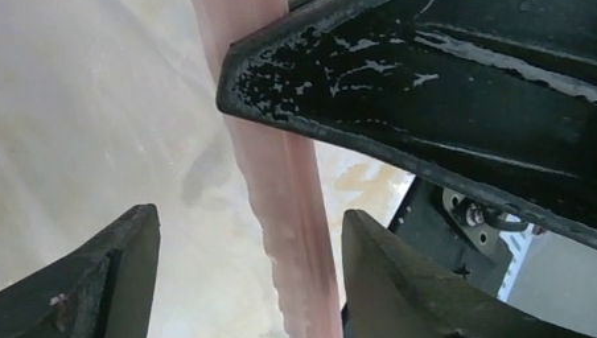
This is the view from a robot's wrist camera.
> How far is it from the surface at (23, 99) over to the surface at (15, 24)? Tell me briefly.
I'd say 3.1 centimetres.
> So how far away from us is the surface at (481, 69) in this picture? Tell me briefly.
I'd estimate 9.8 centimetres.
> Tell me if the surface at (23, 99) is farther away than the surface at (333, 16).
Yep
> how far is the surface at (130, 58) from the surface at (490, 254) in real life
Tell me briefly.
It comes to 29.2 centimetres.
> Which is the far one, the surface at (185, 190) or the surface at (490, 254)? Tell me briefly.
It's the surface at (490, 254).
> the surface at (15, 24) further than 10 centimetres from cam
Yep
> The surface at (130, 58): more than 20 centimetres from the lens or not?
Yep
